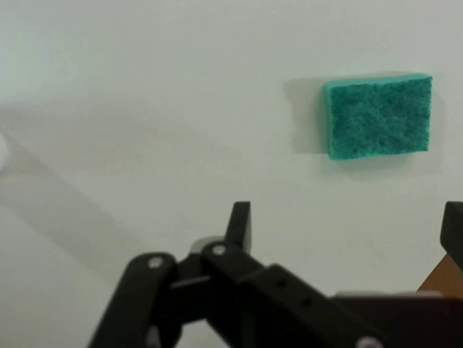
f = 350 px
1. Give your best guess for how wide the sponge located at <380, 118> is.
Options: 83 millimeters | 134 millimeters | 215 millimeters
83 millimeters
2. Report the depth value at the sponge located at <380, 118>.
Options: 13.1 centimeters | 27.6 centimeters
27.6 centimeters
